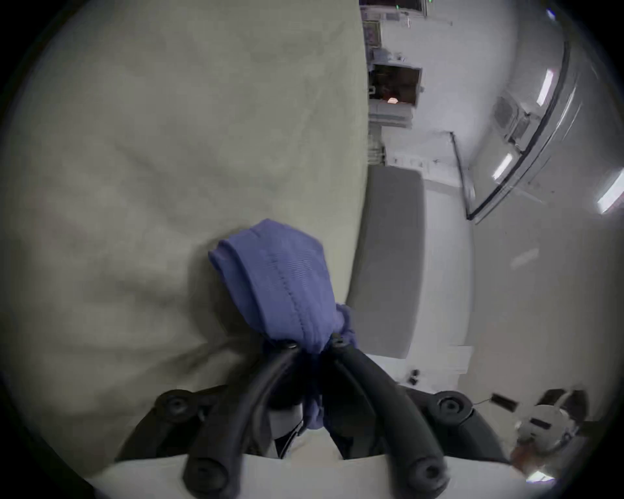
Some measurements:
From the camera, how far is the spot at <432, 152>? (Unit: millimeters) 6249 millimeters
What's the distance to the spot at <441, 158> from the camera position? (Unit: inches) 248.5 inches
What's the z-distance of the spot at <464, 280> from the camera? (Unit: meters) 5.570 meters
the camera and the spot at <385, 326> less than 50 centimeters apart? No
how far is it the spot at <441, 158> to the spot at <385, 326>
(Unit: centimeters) 879.9 centimeters
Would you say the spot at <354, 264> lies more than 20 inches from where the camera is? Yes
